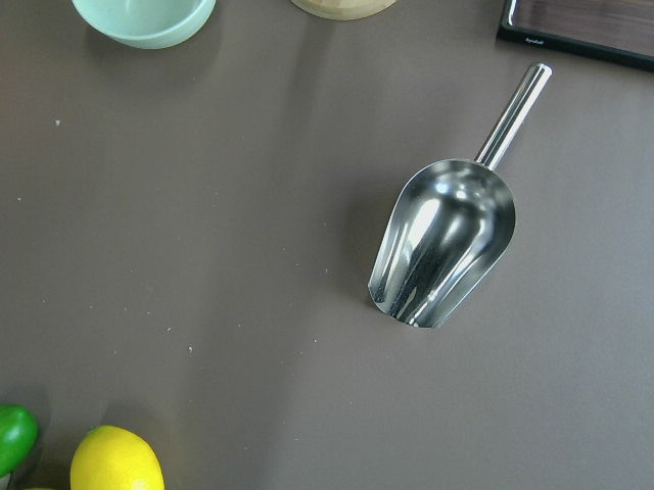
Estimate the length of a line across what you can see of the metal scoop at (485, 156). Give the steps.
True span: about 23.7 cm
Edges: (403, 321), (531, 65)
Apparent span = sqrt((531 - 403)^2 + (321 - 65)^2) = 286 px
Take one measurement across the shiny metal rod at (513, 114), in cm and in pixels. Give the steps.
True span: about 9.1 cm
Edges: (484, 164), (543, 64)
Apparent span = sqrt((543 - 484)^2 + (164 - 64)^2) = 116 px
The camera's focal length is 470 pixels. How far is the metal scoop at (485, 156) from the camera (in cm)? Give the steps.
Distance = focal length * true span / apparent span = 470 * 23.7 / 286 = 38.9 cm
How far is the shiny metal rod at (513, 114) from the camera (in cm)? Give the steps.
Distance = focal length * true span / apparent span = 470 * 9.1 / 116 = 36.9 cm
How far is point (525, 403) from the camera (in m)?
0.41
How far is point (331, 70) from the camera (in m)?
0.45
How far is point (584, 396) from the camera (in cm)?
40.9
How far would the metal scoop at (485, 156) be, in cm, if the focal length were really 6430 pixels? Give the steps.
Distance = focal length * true span / apparent span = 6430 * 23.7 / 286 = 532.8 cm
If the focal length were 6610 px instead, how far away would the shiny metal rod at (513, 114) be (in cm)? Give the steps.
Distance = focal length * true span / apparent span = 6610 * 9.1 / 116 = 518.5 cm
